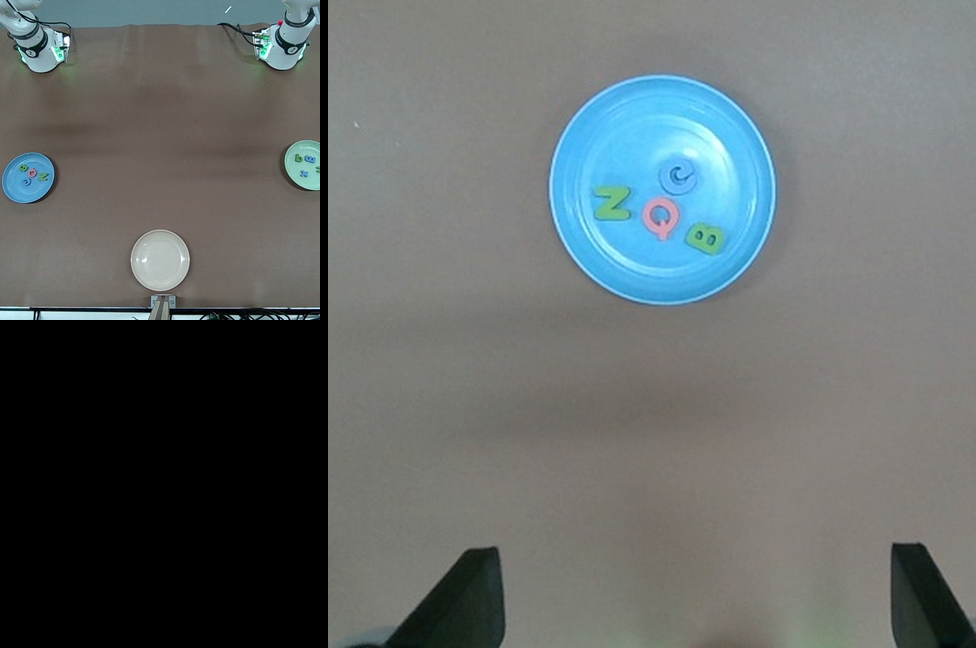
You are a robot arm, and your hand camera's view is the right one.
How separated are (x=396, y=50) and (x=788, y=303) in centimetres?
41.8

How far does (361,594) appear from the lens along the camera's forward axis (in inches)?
29.43

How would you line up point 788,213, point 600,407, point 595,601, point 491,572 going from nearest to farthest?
point 491,572 → point 788,213 → point 600,407 → point 595,601

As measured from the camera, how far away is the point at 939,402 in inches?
23.79

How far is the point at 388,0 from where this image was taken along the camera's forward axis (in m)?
0.60

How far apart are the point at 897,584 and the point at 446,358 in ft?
1.93

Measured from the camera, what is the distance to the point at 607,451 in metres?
0.67

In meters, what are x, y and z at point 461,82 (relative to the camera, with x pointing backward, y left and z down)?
(-0.610, 0.168, -0.216)

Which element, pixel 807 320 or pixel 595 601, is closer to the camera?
pixel 807 320

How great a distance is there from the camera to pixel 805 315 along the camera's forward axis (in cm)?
60.7

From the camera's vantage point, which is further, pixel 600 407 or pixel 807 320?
pixel 600 407

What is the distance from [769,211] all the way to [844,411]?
0.21 meters

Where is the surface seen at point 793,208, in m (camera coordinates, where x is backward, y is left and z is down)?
(-0.587, -0.129, -0.105)

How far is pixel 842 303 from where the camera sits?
0.60m

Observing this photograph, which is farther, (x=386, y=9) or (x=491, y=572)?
(x=386, y=9)

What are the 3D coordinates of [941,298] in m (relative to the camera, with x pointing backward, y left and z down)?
(-0.583, -0.268, -0.024)

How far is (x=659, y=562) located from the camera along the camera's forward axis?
0.69 meters

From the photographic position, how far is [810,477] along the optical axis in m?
0.64

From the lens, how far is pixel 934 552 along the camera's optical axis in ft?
2.09

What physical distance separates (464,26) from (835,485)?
0.55 meters

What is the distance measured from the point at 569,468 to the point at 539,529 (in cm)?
7.7

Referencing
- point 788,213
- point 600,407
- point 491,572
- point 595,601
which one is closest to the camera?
point 491,572

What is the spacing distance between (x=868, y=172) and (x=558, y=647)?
58.7cm
